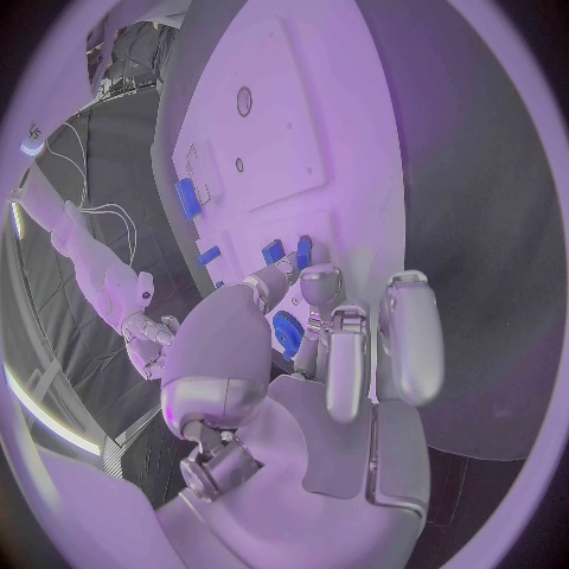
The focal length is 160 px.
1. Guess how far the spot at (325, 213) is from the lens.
It's about 12.0cm away.
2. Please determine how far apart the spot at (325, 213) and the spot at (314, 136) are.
Around 4.8cm.
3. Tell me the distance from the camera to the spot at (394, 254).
Depth: 10.2cm.
